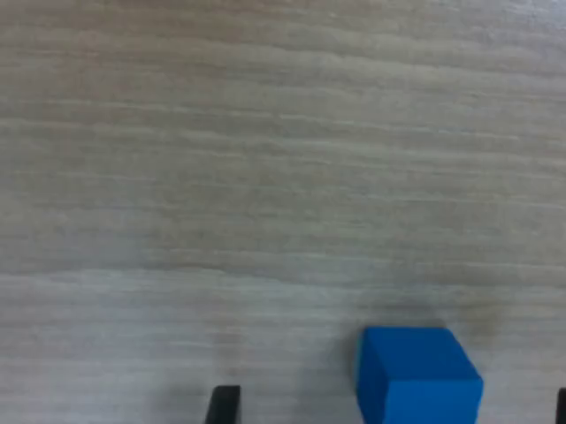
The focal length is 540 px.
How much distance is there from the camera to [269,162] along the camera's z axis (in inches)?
5.50

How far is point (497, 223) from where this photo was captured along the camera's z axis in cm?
15.2

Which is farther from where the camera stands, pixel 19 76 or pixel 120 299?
pixel 120 299

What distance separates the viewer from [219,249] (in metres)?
0.15

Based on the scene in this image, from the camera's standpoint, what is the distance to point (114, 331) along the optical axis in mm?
152

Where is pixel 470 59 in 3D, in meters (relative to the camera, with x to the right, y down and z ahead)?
(0.047, -0.038, 0.136)

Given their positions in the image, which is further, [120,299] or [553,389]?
[553,389]

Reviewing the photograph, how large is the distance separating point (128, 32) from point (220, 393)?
0.09 m

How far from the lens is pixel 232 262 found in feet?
0.49

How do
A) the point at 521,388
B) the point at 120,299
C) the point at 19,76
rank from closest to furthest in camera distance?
1. the point at 19,76
2. the point at 120,299
3. the point at 521,388

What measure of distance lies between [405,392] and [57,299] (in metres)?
0.10

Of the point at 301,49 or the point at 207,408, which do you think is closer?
the point at 301,49

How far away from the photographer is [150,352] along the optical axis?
0.15 meters

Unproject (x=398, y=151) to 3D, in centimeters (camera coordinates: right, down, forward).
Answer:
(3.0, -1.6, 14.2)

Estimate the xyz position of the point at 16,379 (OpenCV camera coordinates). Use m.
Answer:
(-0.075, 0.047, 0.154)

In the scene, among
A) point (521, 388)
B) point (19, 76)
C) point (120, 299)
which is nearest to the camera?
point (19, 76)

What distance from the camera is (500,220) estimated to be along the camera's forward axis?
0.15 m

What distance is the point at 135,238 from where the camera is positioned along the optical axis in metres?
0.14

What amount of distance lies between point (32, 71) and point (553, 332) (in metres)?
0.16

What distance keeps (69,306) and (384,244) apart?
0.289ft

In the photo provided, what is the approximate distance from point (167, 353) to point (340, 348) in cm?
5.0

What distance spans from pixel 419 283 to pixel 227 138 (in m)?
0.07

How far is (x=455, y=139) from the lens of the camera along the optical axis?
14.2 centimetres
